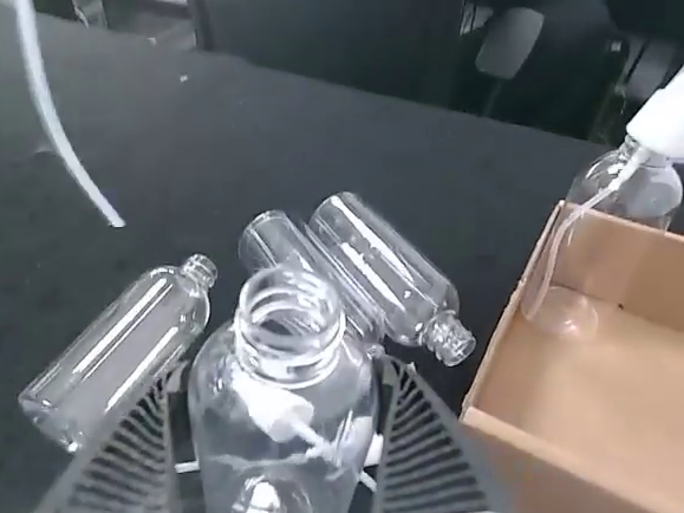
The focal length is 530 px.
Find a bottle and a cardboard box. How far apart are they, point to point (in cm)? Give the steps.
Bottle: pixel (136, 342), depth ~ 24.8 cm
Cardboard box: pixel (578, 419), depth ~ 24.0 cm
Offset in the image plane ~ 20.2 cm
Depth offset = 24.8 - 24.0 = 0.8 cm
Distance = sqrt(offset in the image plane**2 + depth offset**2) = sqrt(20.2**2 + 0.8**2) = 20.2 cm
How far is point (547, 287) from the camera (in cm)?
27.5
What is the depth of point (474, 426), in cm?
17.9
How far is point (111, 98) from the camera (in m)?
0.421
